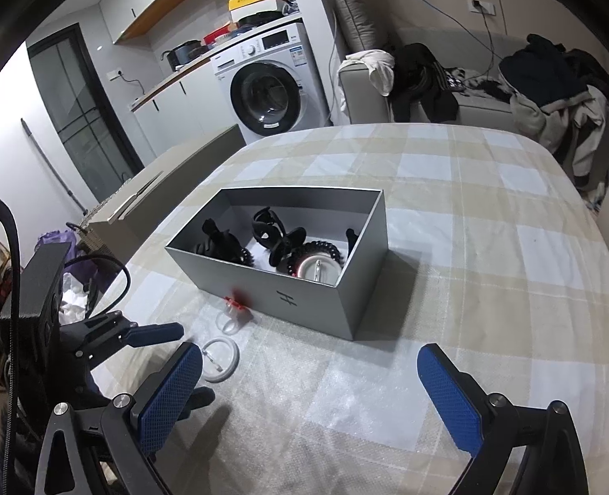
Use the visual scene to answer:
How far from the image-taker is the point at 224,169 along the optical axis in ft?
1.732

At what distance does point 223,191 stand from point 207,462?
0.269 m

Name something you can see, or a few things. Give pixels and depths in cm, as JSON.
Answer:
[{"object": "round pin badge", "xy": [318, 267], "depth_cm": 21.2}, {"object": "washing machine", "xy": [266, 84], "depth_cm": 128.3}]

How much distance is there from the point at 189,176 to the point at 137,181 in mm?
235

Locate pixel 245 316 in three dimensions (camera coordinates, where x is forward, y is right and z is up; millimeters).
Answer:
(221, -53, -62)

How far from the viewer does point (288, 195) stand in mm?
245

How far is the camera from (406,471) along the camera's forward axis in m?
0.099

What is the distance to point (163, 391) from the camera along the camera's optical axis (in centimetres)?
6.8

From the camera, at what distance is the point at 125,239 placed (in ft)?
1.578

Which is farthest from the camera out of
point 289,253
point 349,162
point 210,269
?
point 349,162

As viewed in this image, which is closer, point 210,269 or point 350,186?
point 210,269

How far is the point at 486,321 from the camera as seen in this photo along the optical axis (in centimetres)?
15.0

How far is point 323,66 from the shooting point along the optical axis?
1101 millimetres

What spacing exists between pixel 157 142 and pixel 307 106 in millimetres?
1578

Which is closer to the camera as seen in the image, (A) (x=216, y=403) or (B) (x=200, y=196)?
(A) (x=216, y=403)

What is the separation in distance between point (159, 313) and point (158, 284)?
5.5 cm

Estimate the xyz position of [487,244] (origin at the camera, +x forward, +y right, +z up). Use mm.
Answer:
(199, 173, 7)

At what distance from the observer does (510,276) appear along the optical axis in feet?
0.549
